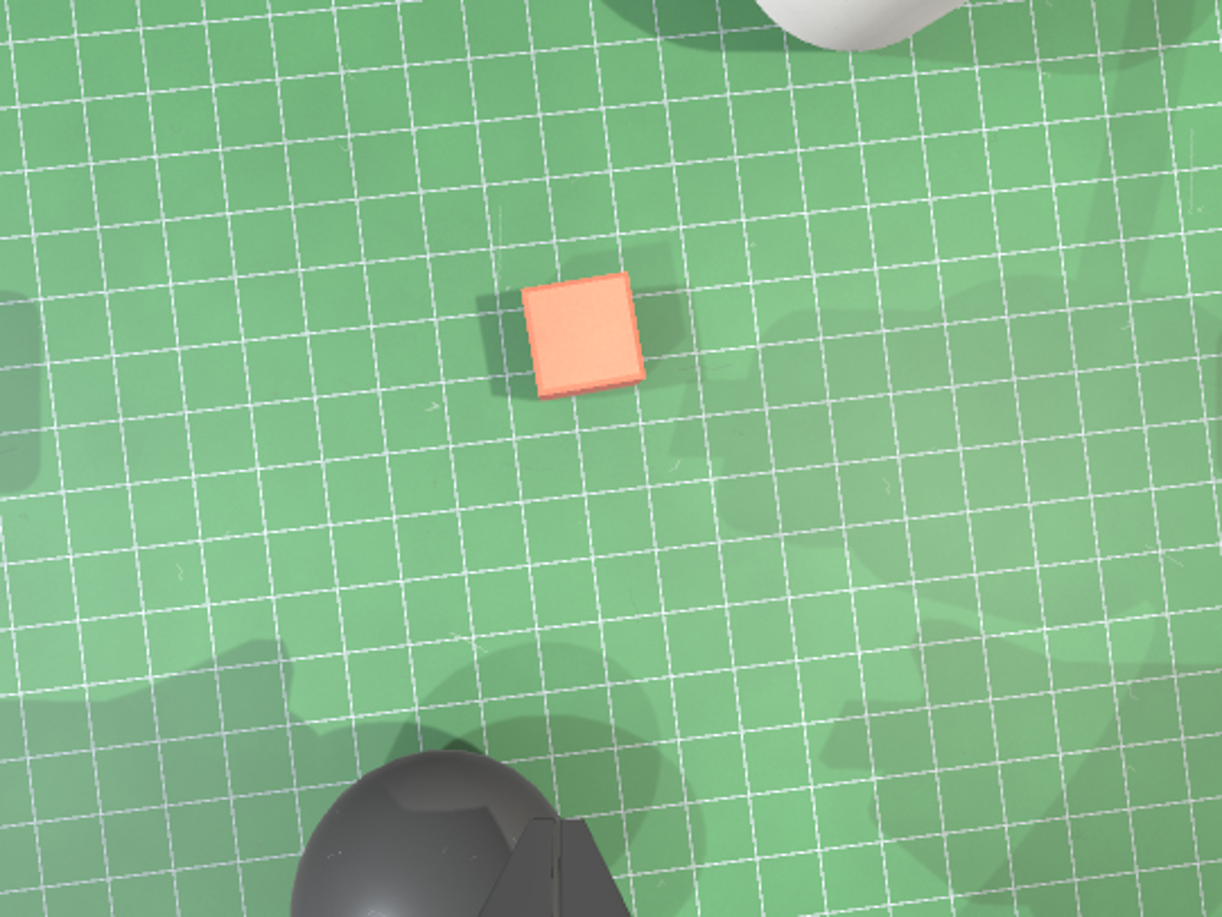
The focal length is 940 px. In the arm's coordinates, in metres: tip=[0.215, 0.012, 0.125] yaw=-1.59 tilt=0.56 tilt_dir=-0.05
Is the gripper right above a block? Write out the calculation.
Block: at (583, 335)
Spot straight below the gripper: (552, 643)
Offset right in the image ≈ 0.005 m
Offset up in the image ≈ 0.080 m
Image right, in the arm's axes = (cos(yaw), sin(yaw)) = (cos(-1.59), sin(-1.59)) = (-0.019, -1.000)
Image up, in the arm's axes = (-sin(yaw), cos(yaw)) = (1.000, -0.019)
Move = offset right × image right + offset up × image up = 0.005 × (-0.019, -1.000) + 0.080 × (1.000, -0.019) = (0.080, -0.007) m
Goal = tip + move = (0.215, 0.012) + (0.080, -0.007) = (0.295, 0.005) m
Length of the move = √(0.080² + (-0.007)²) = 0.080 m
Lined up (within 0.02 m)? 0.080 ≥ 0.02, so no
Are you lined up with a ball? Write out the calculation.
Ball: at (409, 870)
Spot straight below the gripper: (552, 643)
Offset right in the image ≈ -0.028 m
Offset up in the image ≈ -0.035 m
Image right, in the arm's axes = (cos(yaw), sin(yaw)) = (cos(-1.59), sin(-1.59)) = (-0.019, -1.000)
Image up, in the arm's axes = (-sin(yaw), cos(yaw)) = (1.000, -0.019)
Move = offset right × image right + offset up × image up = -0.028 × (-0.019, -1.000) + (-0.035) × (1.000, -0.019) = (-0.034, 0.029) m
Goal = tip + move = (0.215, 0.012) + (-0.034, 0.029) = (0.181, 0.041) m
Length of the move = √((-0.034)² + 0.029²) = 0.045 m
Lined up (within 0.02 m)? 0.045 ≥ 0.02, so no
